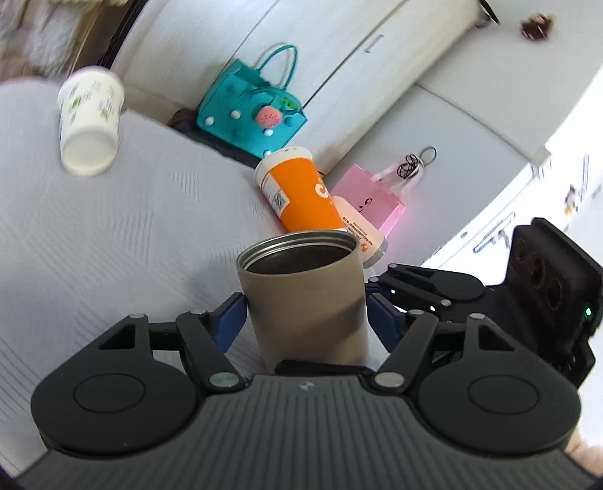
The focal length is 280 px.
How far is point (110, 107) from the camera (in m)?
0.18
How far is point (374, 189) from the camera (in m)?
1.04
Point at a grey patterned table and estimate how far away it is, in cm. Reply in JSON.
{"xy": [94, 234], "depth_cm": 16.3}
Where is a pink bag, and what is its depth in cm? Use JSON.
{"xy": [369, 204], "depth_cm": 103.5}
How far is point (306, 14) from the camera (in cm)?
72.5
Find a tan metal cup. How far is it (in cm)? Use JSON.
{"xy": [305, 298], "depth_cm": 12.9}
